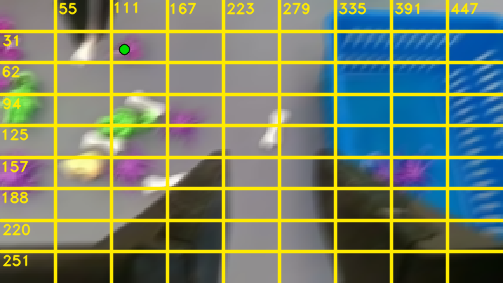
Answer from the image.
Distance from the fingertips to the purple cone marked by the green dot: 19.4 centimetres.
